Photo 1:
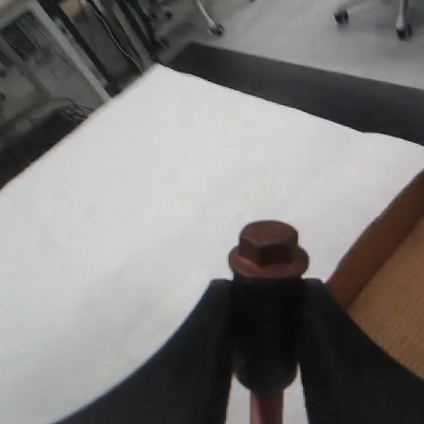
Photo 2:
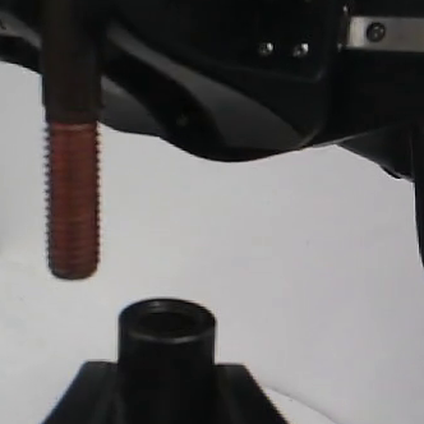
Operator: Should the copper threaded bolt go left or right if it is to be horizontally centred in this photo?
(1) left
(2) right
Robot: 2
